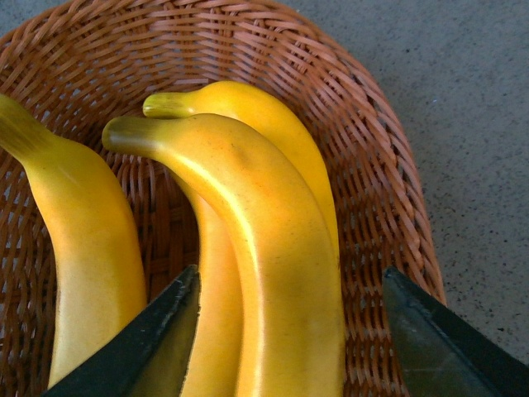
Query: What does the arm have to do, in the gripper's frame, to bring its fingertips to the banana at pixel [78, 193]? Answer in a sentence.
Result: Move the gripper 3.5 inches to the left, 0.1 inches up and 1.9 inches forward.
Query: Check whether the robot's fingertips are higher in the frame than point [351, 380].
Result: Yes.
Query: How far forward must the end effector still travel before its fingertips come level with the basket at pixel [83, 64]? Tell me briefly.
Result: About 5.2 inches.
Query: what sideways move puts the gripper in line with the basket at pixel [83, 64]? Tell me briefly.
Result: 4.5 inches to the left, approximately.
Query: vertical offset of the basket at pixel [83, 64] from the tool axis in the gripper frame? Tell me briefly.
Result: About 1.7 inches up.
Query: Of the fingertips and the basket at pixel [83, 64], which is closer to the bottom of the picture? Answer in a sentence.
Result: The fingertips are nearer the bottom of the picture than the basket at pixel [83, 64].
